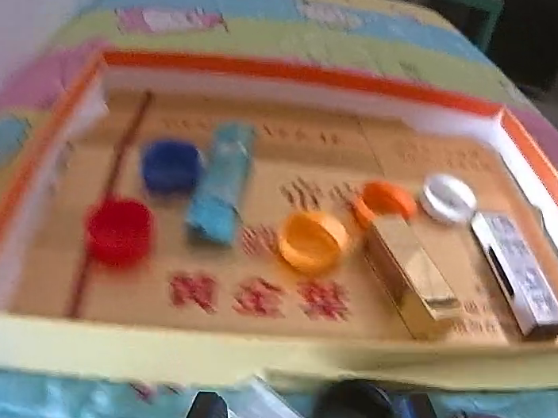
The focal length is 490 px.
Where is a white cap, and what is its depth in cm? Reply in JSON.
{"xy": [449, 200], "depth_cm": 26.7}
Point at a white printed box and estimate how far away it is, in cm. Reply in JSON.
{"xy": [521, 275], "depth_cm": 23.5}
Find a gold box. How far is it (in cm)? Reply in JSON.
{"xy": [413, 278], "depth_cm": 20.7}
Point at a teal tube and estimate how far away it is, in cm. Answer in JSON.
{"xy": [221, 184], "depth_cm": 22.7}
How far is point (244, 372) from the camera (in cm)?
16.5
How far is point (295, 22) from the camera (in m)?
0.498
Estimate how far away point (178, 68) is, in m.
0.303
